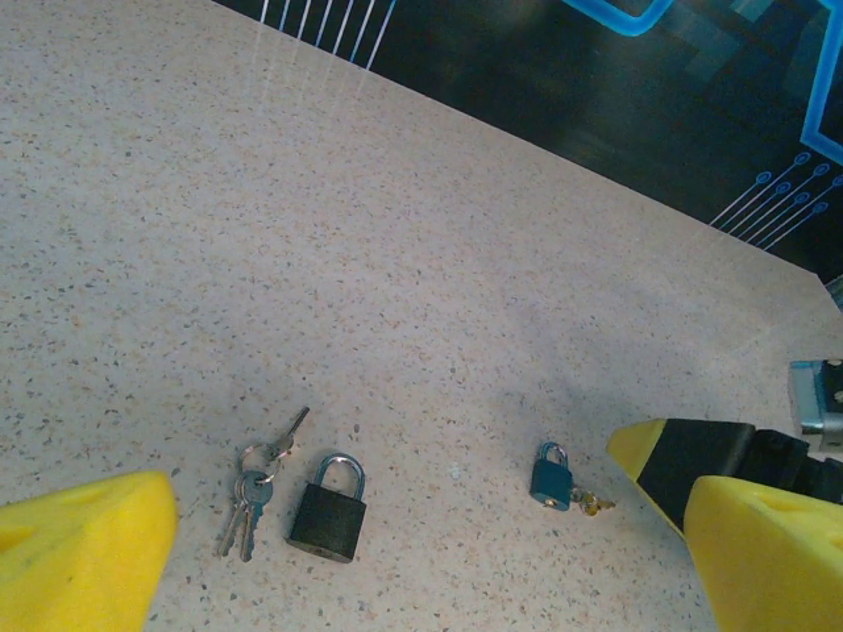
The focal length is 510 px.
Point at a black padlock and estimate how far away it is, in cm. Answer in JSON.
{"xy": [327, 515], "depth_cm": 24.5}
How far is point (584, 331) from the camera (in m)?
0.44
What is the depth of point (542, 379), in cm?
38.0
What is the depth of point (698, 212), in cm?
68.7
